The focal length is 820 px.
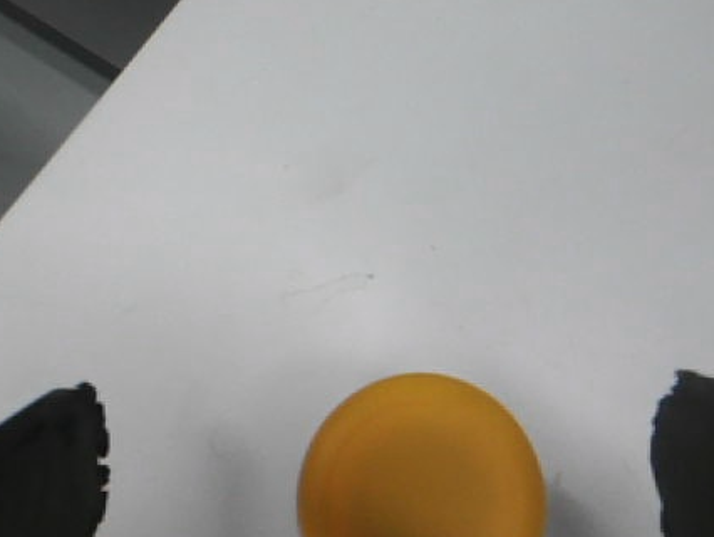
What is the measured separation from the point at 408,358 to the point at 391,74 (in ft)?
0.266

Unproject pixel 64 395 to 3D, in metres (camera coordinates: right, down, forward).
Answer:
(-0.035, 0.015, 0.100)

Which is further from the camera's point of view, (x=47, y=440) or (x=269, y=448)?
(x=269, y=448)

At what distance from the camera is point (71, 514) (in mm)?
97

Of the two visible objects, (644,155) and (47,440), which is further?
(644,155)

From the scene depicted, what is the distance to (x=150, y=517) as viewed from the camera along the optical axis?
0.652 feet

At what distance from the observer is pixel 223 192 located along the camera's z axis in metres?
0.222

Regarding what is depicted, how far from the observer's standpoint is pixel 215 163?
22.5 cm

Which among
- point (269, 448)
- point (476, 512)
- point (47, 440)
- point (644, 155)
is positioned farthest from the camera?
point (644, 155)

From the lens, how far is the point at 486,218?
21.9 centimetres

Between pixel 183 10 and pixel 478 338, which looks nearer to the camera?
pixel 478 338

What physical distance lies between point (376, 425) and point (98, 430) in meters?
0.044

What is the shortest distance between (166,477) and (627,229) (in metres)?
0.134

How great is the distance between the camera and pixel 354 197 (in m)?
0.222

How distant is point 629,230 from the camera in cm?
21.8

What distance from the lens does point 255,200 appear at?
0.727 feet

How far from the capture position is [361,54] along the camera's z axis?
0.766 ft

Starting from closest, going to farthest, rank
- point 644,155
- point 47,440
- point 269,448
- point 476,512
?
point 47,440 < point 476,512 < point 269,448 < point 644,155

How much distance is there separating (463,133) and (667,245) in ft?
0.205

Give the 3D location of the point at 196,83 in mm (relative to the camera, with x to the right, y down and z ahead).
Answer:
(-45, -52, 231)

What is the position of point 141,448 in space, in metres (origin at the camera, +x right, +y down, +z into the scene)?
(-0.052, 0.044, 0.203)

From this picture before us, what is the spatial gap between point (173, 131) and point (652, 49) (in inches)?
5.41

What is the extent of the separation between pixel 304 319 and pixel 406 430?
0.085 m
